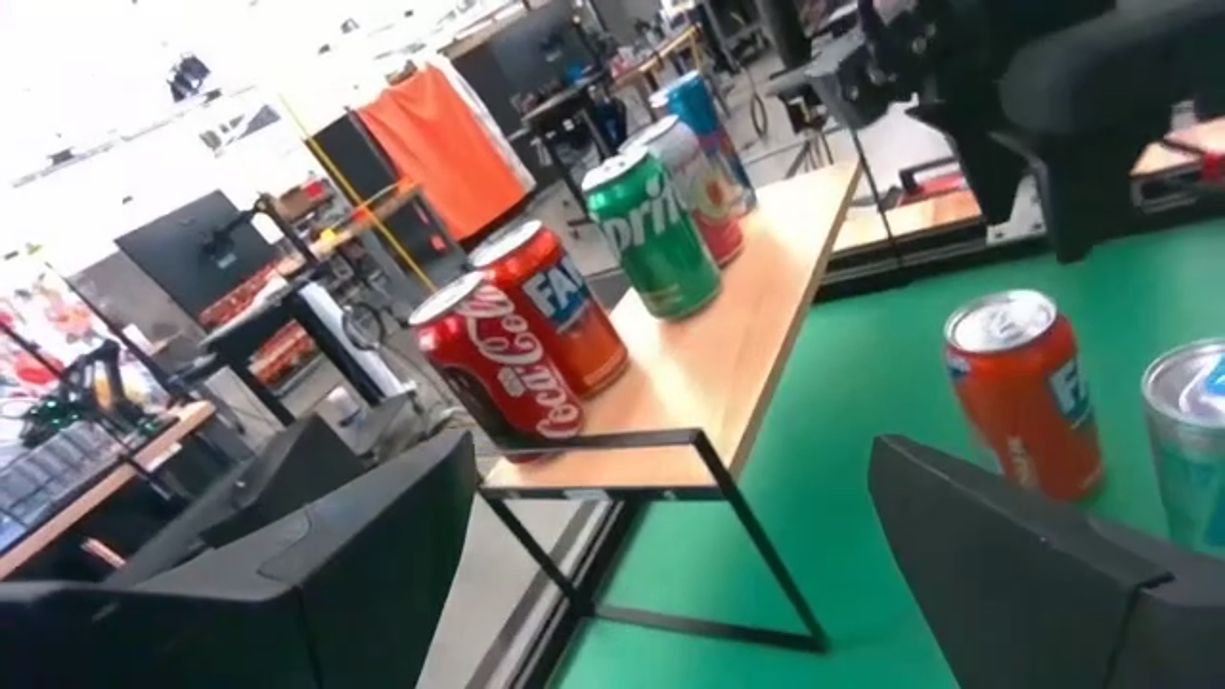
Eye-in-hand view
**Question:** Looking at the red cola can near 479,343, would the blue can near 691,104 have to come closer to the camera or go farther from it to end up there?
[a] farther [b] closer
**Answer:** b

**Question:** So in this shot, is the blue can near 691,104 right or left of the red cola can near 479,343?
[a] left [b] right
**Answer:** b

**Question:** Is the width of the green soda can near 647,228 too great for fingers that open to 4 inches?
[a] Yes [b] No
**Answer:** b

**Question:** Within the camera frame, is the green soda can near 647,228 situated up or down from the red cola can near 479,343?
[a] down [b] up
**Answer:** b

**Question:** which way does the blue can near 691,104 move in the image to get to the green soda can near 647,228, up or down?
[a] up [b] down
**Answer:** b

